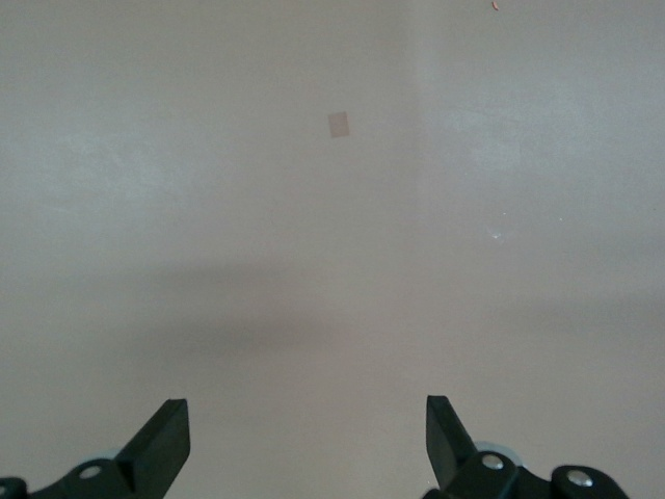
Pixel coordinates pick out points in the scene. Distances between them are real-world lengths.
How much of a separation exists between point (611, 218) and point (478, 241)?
0.166 m

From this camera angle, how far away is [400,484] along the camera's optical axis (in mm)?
568

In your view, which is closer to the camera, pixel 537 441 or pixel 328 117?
pixel 328 117

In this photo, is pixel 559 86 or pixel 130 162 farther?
pixel 130 162

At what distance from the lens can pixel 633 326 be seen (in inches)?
20.34

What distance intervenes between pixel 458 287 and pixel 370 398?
0.636 feet

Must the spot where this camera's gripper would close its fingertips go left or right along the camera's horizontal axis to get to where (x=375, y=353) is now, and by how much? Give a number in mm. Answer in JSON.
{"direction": "right", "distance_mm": 64}

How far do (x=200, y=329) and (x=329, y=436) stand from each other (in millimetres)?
235

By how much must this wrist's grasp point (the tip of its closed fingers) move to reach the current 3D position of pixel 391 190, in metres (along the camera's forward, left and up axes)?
(0.347, -0.081, 0.142)

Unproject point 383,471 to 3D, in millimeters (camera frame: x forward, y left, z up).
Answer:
(566, -68, -308)

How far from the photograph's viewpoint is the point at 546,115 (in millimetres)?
487

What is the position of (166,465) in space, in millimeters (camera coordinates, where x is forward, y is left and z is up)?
(130, 55, -69)

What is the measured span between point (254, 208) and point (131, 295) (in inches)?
8.34

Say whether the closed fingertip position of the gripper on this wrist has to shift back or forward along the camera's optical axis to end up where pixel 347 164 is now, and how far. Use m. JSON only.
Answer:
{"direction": "forward", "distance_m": 0.346}

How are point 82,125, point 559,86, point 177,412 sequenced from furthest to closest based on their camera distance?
1. point 82,125
2. point 559,86
3. point 177,412

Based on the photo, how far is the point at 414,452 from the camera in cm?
55.9

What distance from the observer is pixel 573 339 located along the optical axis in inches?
20.62

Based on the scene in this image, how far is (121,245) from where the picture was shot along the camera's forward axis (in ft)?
1.778

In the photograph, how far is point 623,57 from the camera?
0.473m

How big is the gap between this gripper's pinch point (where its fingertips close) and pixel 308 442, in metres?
0.452

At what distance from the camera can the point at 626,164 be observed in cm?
49.0

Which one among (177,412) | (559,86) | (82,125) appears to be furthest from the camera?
(82,125)

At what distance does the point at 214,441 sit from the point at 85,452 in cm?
19.6

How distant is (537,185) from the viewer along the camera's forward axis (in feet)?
1.638

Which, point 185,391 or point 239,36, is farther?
point 185,391

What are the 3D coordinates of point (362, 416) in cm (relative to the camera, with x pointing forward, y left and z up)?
(55.7, -3.7, -22.5)

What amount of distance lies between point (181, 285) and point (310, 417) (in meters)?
0.255
